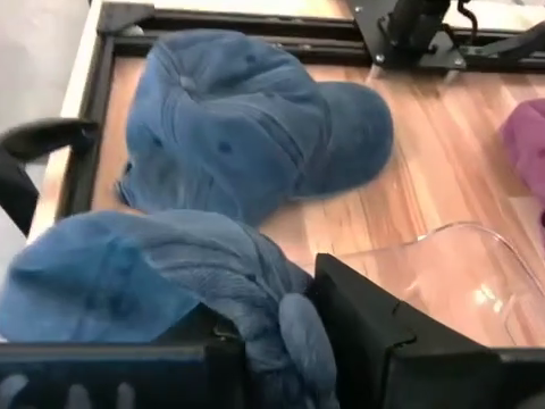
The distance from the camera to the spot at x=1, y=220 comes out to 117 cm.
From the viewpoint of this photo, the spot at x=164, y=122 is 28 cm away.
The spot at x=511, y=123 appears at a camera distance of 39 cm.
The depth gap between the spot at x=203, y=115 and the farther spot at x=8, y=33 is 142 cm.
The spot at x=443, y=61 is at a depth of 47 cm.
